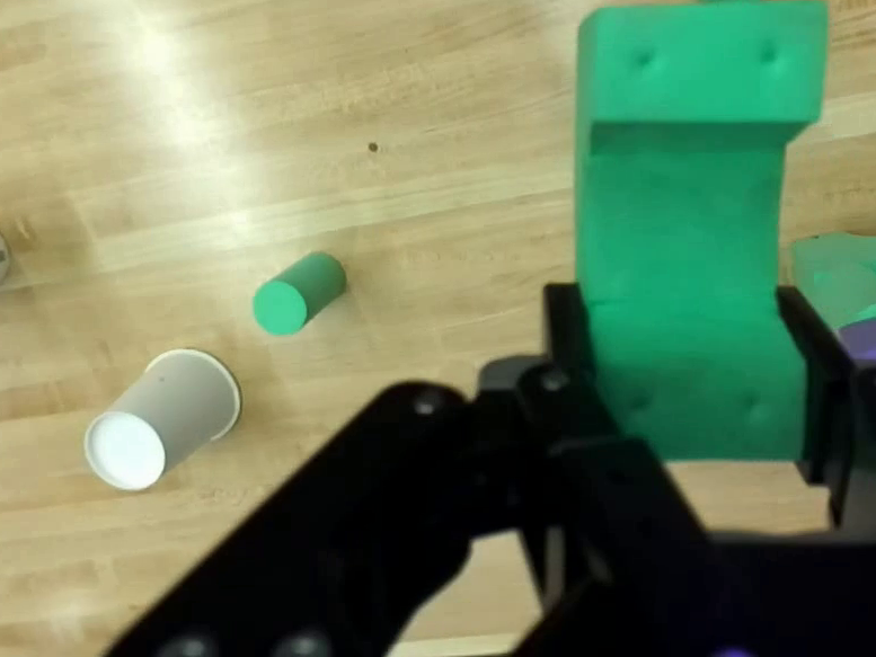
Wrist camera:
**What width must the gripper clear to close on the green arch block seen at column 693, row 206 in inches? Number only.**
1.5

**How long is the green arch block seen at column 693, row 206 at its longest point in inches? Number only.**
3.0

